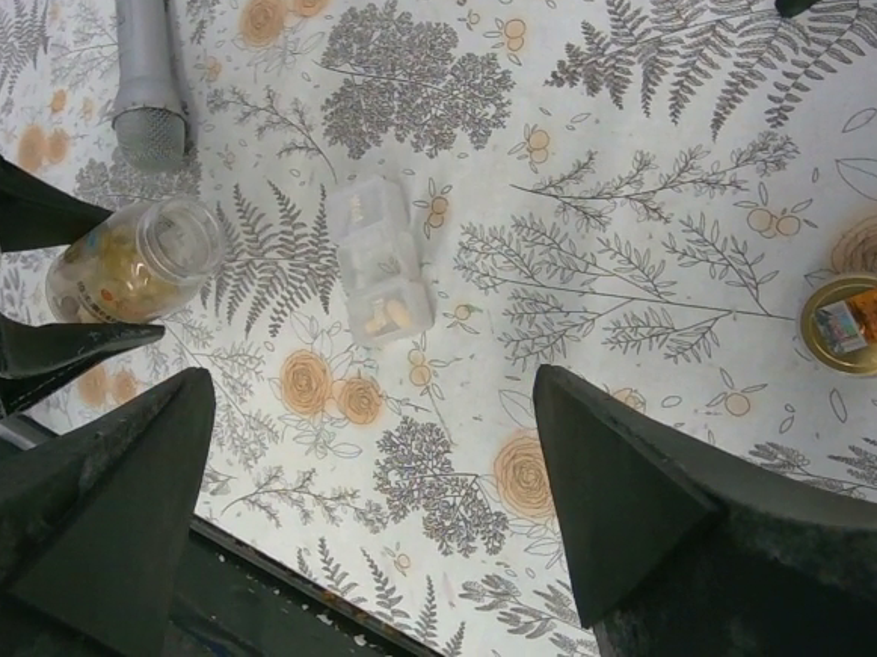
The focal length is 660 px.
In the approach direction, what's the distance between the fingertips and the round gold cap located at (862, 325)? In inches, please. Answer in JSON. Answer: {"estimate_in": 2.5}
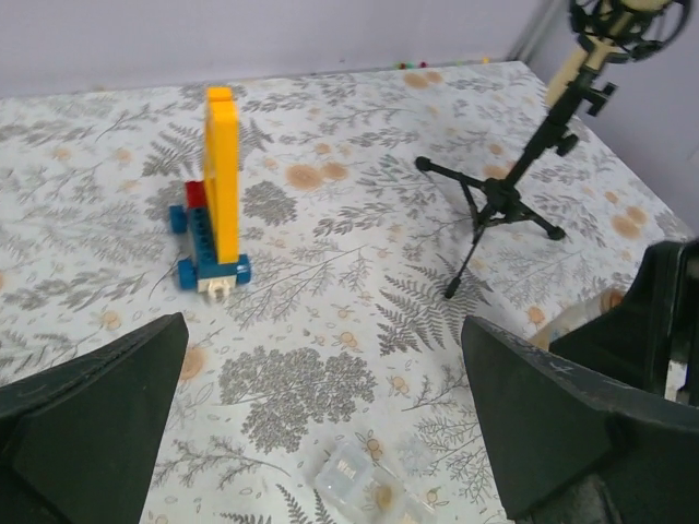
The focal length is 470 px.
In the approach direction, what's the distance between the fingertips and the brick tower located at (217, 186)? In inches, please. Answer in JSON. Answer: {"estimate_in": 7.0}
